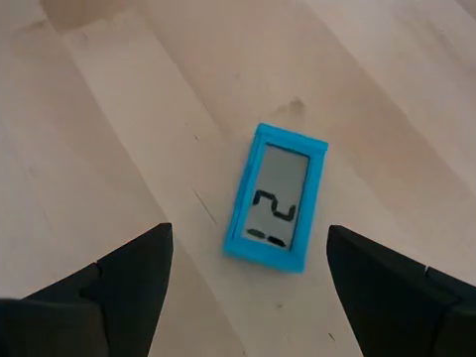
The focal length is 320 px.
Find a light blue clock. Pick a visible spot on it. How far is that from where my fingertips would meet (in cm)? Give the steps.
Where the fingertips would meet: pixel (248, 237), depth ≈ 11.0 cm
Light blue clock: pixel (277, 196), depth ≈ 14.9 cm
Ahead = object depth - fingertip depth = 14.9 - 11.0 = 3.9 cm
Right of the fingertips ≈ 1.7 cm
Down from the fingertips ≈ -1.2 cm
Straight-line distance = √(ahead² + right² + down²) = √(3.9² + 1.7² + (-1.2)²) = 4.4 cm
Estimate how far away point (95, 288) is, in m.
0.06
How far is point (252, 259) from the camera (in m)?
0.14
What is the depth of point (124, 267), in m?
0.07
